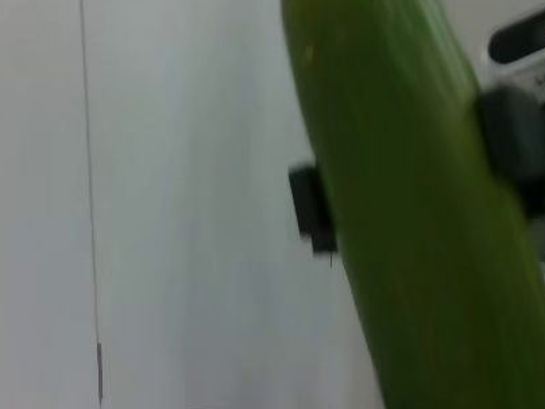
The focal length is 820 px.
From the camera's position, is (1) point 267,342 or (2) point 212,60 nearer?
(2) point 212,60

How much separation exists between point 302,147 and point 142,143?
50.4 cm

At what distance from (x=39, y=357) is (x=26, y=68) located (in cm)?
18.9

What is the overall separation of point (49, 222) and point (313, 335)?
733 mm

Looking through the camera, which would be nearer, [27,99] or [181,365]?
[27,99]

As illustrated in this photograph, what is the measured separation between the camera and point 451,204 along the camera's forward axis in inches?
7.88

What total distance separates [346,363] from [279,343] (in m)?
0.39

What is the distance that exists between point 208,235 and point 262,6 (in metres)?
0.32

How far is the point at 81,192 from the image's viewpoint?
1.924ft

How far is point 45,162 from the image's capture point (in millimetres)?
542

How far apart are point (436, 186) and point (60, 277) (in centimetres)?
41.1

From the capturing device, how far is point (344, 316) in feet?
4.68

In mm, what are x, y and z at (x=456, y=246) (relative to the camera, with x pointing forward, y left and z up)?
(200, -44, -10)

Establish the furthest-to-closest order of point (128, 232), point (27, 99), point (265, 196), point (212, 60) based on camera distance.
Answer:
point (265, 196) → point (212, 60) → point (128, 232) → point (27, 99)

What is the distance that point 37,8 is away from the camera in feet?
1.75

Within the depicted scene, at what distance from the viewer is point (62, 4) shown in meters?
0.56

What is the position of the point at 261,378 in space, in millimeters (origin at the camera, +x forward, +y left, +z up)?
(989, 14, -210)

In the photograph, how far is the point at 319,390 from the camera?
4.105 feet

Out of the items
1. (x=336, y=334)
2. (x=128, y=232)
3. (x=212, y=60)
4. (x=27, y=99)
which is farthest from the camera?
(x=336, y=334)

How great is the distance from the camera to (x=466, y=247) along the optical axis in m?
0.20

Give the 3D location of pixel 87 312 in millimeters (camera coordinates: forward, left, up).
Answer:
(597, 136, -79)

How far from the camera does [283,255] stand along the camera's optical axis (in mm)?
1079
